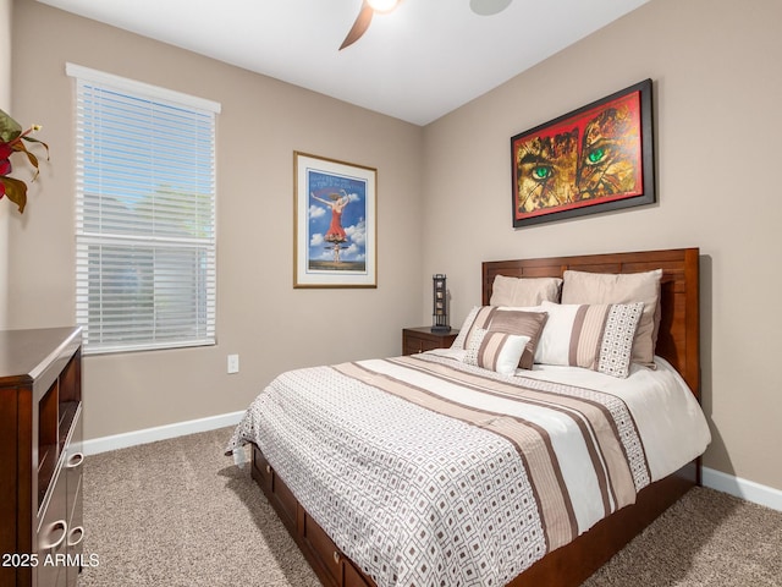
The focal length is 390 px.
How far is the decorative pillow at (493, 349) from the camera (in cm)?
214.5
